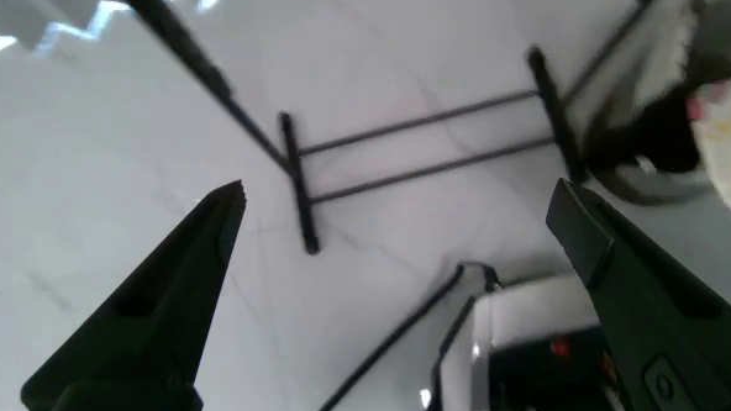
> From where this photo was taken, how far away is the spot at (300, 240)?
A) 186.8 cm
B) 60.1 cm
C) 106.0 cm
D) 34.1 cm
C) 106.0 cm
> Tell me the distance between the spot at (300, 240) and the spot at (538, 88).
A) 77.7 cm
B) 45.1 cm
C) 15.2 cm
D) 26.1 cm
A) 77.7 cm
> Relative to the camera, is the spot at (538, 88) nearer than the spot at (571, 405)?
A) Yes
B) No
B) No
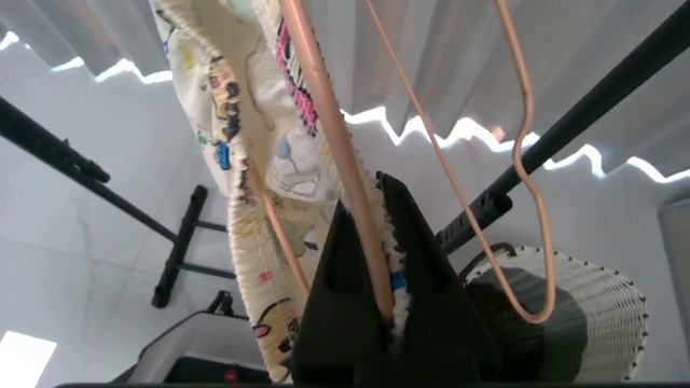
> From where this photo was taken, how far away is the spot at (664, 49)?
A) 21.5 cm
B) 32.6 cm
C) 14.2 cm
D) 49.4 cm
A) 21.5 cm
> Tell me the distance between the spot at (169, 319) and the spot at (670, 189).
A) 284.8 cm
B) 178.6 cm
B) 178.6 cm
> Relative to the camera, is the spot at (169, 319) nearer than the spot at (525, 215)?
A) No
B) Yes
B) Yes
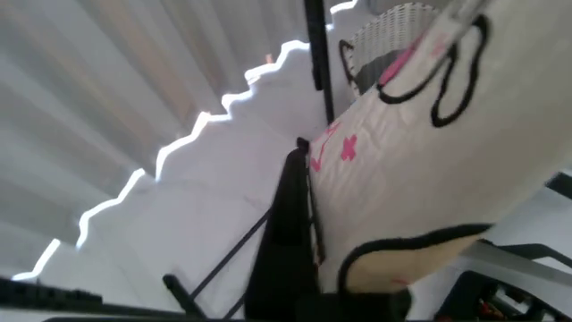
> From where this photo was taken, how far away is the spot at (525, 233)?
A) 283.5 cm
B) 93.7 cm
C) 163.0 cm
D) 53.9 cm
B) 93.7 cm
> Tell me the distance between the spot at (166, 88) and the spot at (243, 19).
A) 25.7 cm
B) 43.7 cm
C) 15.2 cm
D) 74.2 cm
B) 43.7 cm
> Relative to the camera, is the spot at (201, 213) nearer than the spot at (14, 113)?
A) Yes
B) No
B) No
